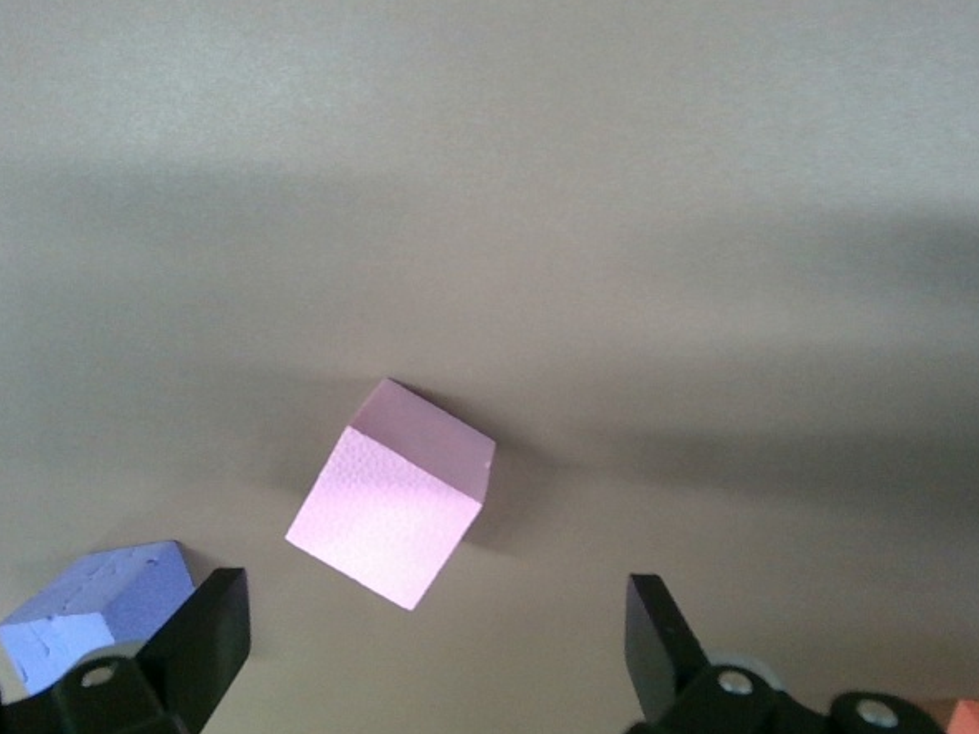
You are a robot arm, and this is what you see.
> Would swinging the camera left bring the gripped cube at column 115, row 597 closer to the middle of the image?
Yes.
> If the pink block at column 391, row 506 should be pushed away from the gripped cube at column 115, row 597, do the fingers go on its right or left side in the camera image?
Left.
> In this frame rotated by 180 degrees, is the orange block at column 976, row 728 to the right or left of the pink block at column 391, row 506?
Left.
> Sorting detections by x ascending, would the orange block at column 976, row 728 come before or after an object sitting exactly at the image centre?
After.
